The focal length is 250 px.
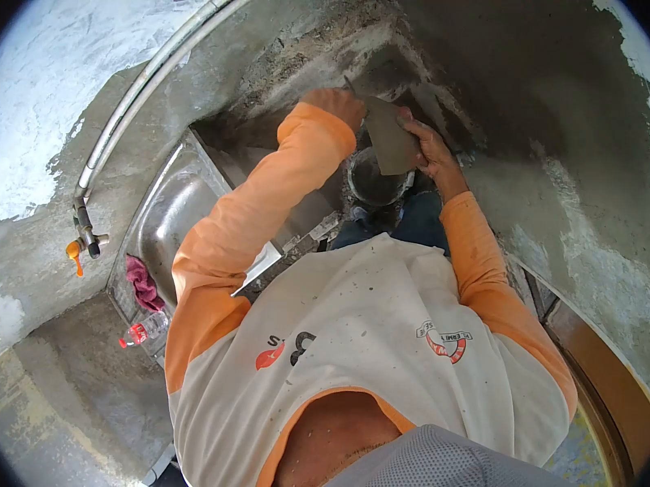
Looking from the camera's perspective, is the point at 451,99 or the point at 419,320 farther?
the point at 451,99

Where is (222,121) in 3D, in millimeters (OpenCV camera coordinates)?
(-318, -379, 667)

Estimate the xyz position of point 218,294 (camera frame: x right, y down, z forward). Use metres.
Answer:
(-0.126, 0.060, 0.272)

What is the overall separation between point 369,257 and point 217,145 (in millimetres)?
597

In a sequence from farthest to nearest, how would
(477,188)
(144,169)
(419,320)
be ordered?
(477,188) → (144,169) → (419,320)

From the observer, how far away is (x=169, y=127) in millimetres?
506

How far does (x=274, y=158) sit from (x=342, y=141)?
78 millimetres

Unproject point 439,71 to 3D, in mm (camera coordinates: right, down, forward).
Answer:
(368, -559, 606)

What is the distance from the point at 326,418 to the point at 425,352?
110 millimetres

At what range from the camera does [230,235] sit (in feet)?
0.93

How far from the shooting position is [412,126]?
1.420ft

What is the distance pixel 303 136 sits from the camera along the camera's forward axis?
253 millimetres

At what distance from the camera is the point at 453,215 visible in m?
0.42

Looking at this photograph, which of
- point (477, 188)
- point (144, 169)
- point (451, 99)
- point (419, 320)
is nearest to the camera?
point (419, 320)

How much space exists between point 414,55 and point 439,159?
588 millimetres

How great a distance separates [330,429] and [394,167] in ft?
1.34

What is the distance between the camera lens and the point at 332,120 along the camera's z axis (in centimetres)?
25.5

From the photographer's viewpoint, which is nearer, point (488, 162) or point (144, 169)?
point (144, 169)

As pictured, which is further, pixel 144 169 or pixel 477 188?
pixel 477 188

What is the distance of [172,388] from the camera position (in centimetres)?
19.7

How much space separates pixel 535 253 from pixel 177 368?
1060 millimetres

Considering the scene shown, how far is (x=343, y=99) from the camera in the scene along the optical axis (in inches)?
10.95

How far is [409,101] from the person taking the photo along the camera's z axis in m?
1.05
